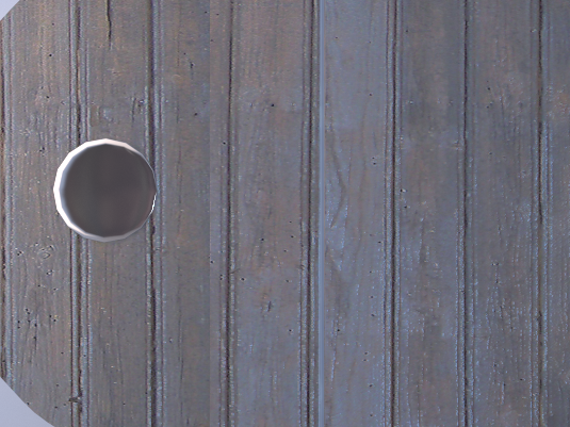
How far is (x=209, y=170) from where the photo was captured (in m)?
1.14

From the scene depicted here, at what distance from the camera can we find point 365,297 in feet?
3.70

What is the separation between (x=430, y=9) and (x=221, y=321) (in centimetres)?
45

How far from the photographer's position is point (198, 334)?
44.7 inches

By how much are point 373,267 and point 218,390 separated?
0.24 m

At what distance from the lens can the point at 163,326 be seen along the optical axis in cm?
114

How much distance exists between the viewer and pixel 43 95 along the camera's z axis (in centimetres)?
115

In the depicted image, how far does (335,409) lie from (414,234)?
230 mm

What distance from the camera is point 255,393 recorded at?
44.6 inches

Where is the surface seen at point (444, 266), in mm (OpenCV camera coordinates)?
(191, 64, 1122)

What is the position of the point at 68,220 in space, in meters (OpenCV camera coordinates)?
(-0.26, 0.01, 1.14)

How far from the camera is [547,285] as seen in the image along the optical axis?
1116 millimetres

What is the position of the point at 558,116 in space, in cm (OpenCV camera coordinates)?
(33, -12, 112)

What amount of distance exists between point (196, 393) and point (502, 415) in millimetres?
367

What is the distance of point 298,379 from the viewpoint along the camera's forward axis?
1.13 meters

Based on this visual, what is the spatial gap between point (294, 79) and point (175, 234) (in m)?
0.23

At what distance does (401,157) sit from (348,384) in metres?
0.28

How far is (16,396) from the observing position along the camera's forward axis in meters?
1.15
